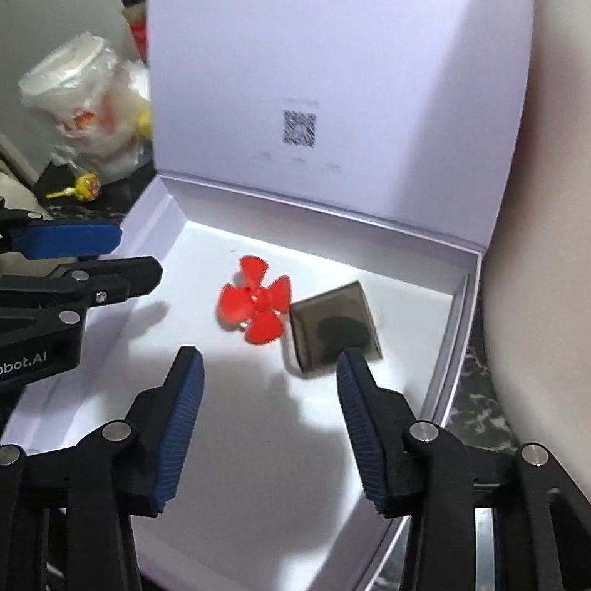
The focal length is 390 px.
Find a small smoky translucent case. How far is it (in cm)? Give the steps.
Pixel: (334, 328)
Endpoints: (292, 341), (372, 318)
Size in the image = sqrt((372 - 292)^2 + (341 - 318)^2) = 83 px
Physical size ≈ 4.5 cm
Distance = focal length * physical size / size in the image = 390 * 4.5 / 83 = 21.1 cm
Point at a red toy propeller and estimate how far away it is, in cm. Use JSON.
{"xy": [253, 306], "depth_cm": 23.1}
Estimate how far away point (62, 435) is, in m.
0.230
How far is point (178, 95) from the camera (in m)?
0.228
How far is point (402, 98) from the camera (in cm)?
16.7
